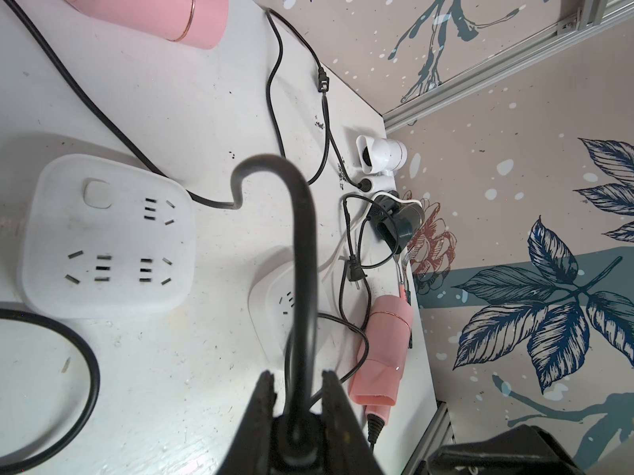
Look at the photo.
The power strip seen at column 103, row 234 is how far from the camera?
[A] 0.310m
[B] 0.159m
B

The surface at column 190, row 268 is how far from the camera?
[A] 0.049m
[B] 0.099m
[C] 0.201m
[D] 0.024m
C

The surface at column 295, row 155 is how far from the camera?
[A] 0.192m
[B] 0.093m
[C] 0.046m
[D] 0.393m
D

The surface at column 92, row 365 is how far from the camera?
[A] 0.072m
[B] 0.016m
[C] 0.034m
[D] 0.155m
D

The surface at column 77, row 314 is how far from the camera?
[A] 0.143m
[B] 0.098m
A

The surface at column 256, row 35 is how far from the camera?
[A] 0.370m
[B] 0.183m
A

